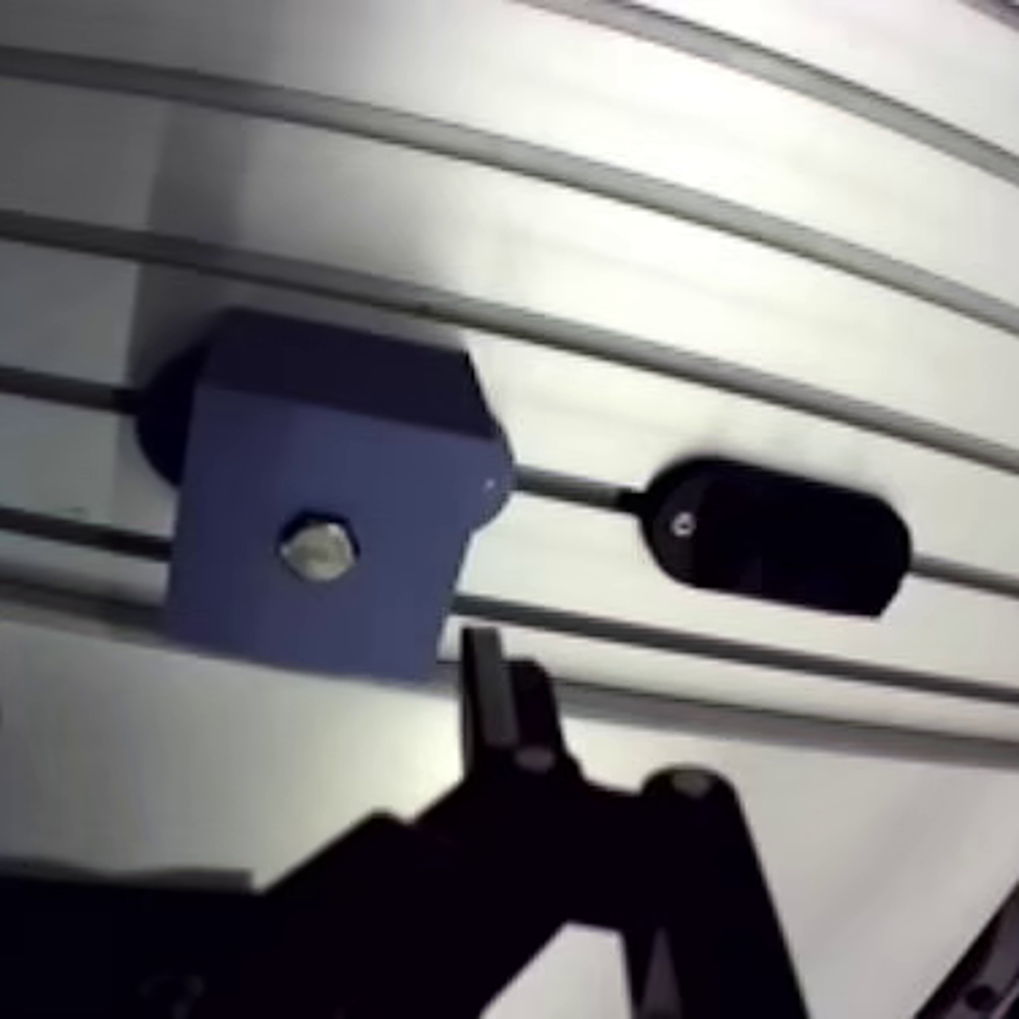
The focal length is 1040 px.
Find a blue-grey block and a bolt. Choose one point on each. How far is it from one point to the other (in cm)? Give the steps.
Blue-grey block: at (342, 432), depth: about 25.0 cm
Bolt: at (315, 551), depth: about 26.2 cm
Difference in the image plane: about 3.0 cm
Depth difference = 26.2 - 25.0 = 1.2 cm
Total distance = sqrt(difference in the image plane^2 + depth difference^2) = sqrt(3.0^2 + 1.2^2) = 3.2 cm
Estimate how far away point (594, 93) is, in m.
0.276
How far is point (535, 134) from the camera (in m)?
0.281
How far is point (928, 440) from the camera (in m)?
0.338
